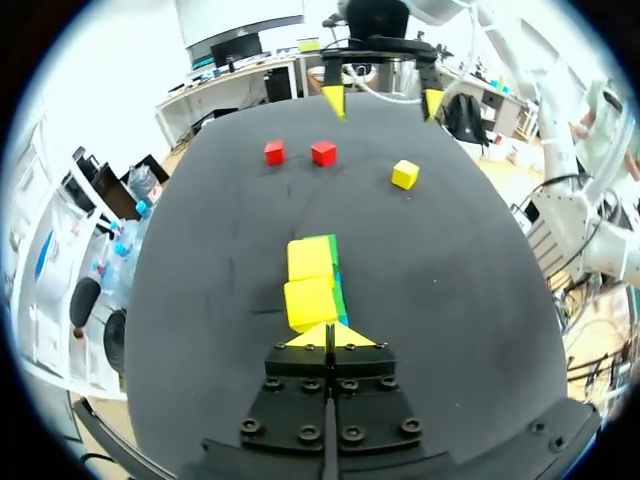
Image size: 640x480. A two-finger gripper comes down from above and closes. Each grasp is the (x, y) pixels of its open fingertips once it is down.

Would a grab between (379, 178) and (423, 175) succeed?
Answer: Yes

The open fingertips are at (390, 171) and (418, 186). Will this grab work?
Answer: Yes

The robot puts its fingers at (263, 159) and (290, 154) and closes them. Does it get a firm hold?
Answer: Yes

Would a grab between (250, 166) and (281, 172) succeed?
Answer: No

